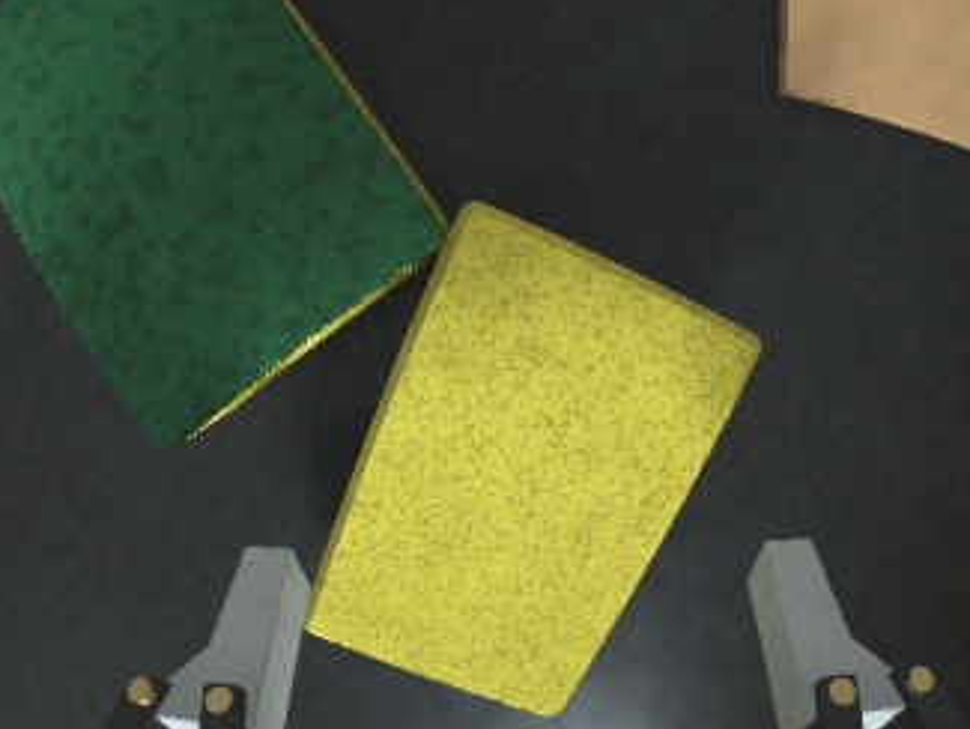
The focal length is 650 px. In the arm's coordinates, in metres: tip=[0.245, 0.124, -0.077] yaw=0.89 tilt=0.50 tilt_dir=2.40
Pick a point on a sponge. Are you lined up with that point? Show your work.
Sponge: pixel (523, 461)
Spot straight below the gripper: (526, 547)
Offset right in the image ≈ 0.000 m
Offset up in the image ≈ 0.018 m
Image right, in the arm's axes = (cos(yaw), sin(yaw)) = (cos(0.89), sin(0.89)) = (0.629, 0.777)
Image up, in the arm's axes = (-sin(yaw), cos(yaw)) = (-0.777, 0.629)
Move = offset right × image right + offset up × image up = 0.000 × (0.629, 0.777) + 0.018 × (-0.777, 0.629) = (-0.014, 0.011) m
Goal = tip + move = (0.245, 0.124) + (-0.014, 0.011) = (0.231, 0.135) m
Distance to move = √((-0.014)² + 0.011²) = 0.018 m
Lined up (within 0.02 m)? 0.018 < 0.02, so yes
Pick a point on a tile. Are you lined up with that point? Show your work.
Tile: pixel (926, 31)
Spot straight below the gripper: (526, 547)
Offset right in the image ≈ 0.103 m
Offset up in the image ≈ 0.119 m
Image right, in the arm's axes = (cos(yaw), sin(yaw)) = (cos(0.89), sin(0.89)) = (0.629, 0.777)
Image up, in the arm's axes = (-sin(yaw), cos(yaw)) = (-0.777, 0.629)
Move = offset right × image right + offset up × image up = 0.103 × (0.629, 0.777) + 0.119 × (-0.777, 0.629) = (-0.028, 0.155) m
Goal = tip + move = (0.245, 0.124) + (-0.028, 0.155) = (0.217, 0.279) m
Distance to move = √((-0.028)² + 0.155²) = 0.158 m
Lined up (within 0.02 m)? 0.158 ≥ 0.02, so no
